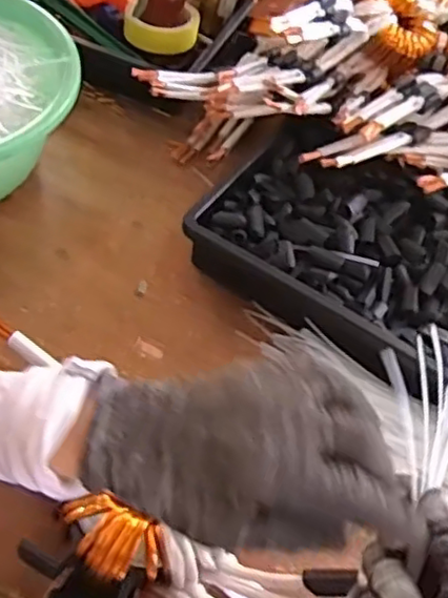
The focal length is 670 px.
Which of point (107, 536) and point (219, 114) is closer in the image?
point (107, 536)

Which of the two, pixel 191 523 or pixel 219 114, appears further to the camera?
pixel 219 114

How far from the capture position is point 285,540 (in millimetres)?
325

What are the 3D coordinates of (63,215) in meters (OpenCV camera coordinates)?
(-0.169, -0.089, 0.686)

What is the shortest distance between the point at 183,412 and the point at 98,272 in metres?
0.359

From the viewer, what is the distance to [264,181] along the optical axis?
682 millimetres

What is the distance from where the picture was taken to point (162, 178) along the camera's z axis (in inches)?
28.93

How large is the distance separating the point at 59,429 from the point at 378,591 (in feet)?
0.599

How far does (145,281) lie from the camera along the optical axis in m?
0.645

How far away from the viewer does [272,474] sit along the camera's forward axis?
0.300 meters

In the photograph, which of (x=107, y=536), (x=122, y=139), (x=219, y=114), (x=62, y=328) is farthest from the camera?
(x=122, y=139)

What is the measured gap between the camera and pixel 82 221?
2.260 feet

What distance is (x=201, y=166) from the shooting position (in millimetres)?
761

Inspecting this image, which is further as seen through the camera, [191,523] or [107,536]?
[107,536]

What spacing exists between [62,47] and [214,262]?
0.270 metres

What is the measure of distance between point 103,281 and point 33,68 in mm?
231

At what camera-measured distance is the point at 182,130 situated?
2.527ft

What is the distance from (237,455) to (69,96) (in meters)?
0.438

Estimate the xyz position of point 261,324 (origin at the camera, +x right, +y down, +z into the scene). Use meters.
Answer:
(0.033, 0.020, 0.623)

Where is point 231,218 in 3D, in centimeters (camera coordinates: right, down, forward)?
(0.6, -7.9, 62.7)

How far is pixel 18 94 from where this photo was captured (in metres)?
0.632

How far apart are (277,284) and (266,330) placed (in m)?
0.044

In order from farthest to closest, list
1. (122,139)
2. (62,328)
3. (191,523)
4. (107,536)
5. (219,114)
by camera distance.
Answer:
(122,139)
(219,114)
(62,328)
(107,536)
(191,523)
